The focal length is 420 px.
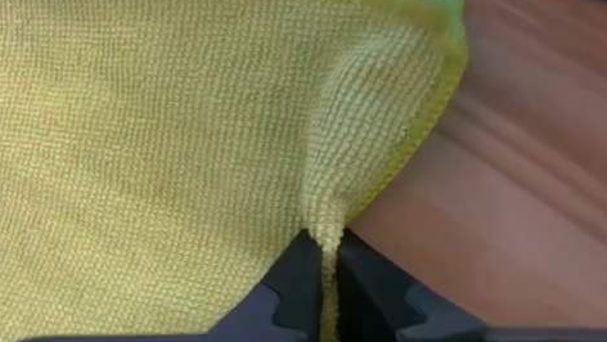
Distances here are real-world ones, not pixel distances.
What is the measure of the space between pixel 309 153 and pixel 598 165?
0.068 metres

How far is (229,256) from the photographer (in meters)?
0.112

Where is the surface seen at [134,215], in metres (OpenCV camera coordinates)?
(-0.049, 0.013, 0.118)

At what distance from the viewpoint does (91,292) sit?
0.382ft

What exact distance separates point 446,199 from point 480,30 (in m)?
0.044

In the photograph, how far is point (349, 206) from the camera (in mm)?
103

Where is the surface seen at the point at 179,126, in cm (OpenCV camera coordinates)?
(-3.5, -1.2, 11.6)

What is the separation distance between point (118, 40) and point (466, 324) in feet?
0.373

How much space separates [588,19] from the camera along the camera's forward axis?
0.342 feet

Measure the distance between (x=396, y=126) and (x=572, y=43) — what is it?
0.048 m

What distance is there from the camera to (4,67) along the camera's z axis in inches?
4.95

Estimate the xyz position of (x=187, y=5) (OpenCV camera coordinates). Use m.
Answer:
(-0.032, -0.046, 0.115)

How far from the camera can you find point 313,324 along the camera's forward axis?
0.062 meters

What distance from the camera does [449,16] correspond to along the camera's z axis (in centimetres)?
10.3

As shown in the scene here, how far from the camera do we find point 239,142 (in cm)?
11.3

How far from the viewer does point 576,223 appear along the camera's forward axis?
101mm

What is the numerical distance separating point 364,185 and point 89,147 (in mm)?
81

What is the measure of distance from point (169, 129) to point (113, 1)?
0.134 feet
